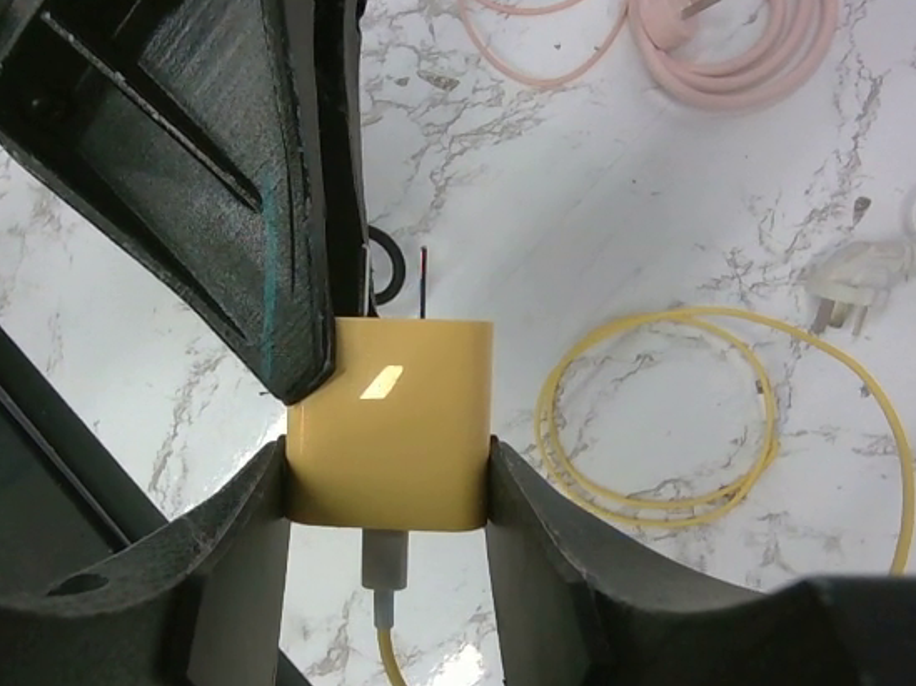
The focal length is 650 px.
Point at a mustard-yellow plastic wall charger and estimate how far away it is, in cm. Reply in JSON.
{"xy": [387, 444], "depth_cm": 12.7}
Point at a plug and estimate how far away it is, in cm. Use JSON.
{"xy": [673, 7], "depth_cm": 33.5}
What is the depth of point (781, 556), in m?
0.319
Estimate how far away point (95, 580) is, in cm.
7.6
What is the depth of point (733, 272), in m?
0.342
